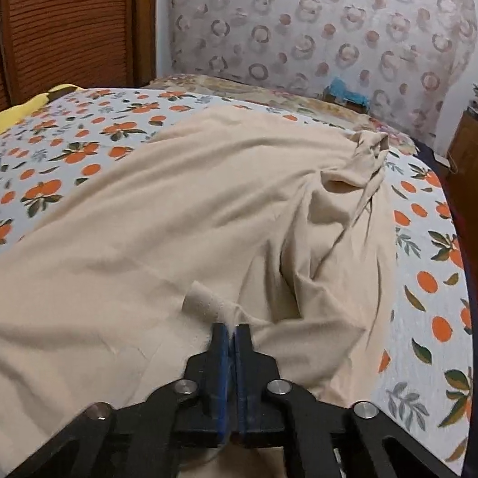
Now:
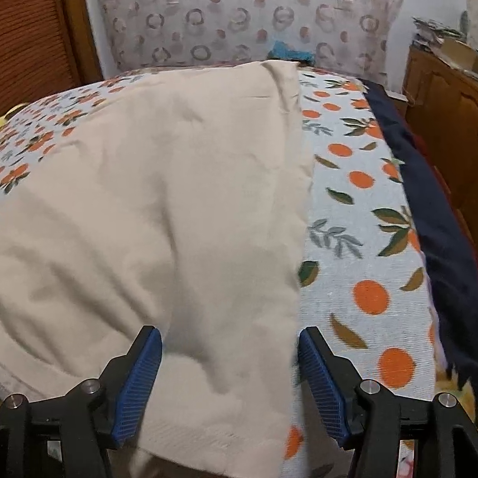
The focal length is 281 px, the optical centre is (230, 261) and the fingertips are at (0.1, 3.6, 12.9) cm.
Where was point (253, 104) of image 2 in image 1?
[343, 196]
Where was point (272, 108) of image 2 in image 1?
[366, 210]
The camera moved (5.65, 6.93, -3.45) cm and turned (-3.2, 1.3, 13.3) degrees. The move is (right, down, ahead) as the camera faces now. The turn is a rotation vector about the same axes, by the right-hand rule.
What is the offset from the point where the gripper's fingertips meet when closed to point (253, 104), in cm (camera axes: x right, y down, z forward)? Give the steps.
Match in image 1: (343, 196)
Lens distortion: too large to triangulate
Depth ≈ 23.4 cm
Right of the camera ≈ 2.2 cm
Down from the camera ≈ -14.8 cm
Offset = (right, down, depth) − fingertips = (2.2, -14.8, 23.4) − (0.1, 3.6, 12.9) = (2.1, -18.4, 10.5) cm
Between the fingers? no
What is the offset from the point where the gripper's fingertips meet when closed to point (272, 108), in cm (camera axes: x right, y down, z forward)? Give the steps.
Match in image 1: (366, 210)
Lens distortion: too large to triangulate
Depth ≈ 23.4 cm
Right of the camera ≈ 3.9 cm
Down from the camera ≈ -14.3 cm
Offset = (right, down, depth) − fingertips = (3.9, -14.3, 23.4) − (0.1, 3.6, 12.9) = (3.8, -17.9, 10.5) cm
Between the fingers? no
